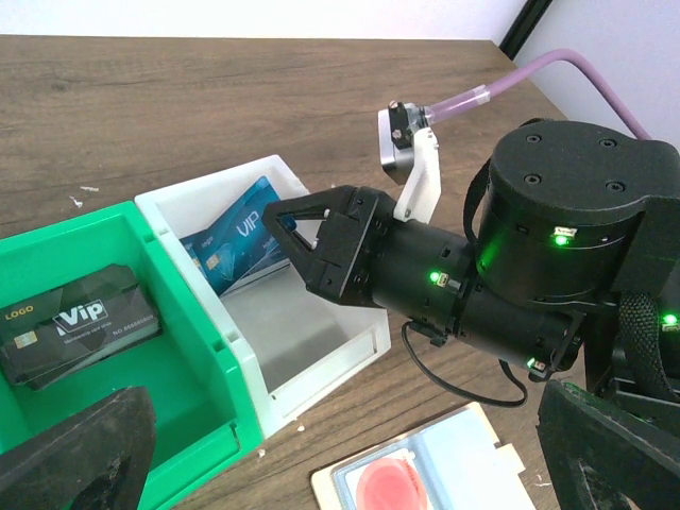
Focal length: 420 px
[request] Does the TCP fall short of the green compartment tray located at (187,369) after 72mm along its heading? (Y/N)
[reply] Y
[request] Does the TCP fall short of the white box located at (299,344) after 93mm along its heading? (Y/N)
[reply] Y
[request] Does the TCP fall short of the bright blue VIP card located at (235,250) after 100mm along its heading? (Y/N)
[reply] Y
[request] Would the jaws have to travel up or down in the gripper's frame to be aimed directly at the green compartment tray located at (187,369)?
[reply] down
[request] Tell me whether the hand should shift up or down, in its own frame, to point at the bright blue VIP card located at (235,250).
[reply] down
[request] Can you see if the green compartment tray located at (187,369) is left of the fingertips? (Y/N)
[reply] Y
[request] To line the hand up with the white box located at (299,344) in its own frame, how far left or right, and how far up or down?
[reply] 4cm to the left, 14cm down
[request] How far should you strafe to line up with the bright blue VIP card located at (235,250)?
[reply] 8cm to the left
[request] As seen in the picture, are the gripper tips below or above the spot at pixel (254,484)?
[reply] above
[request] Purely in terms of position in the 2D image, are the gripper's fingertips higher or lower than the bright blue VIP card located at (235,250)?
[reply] lower
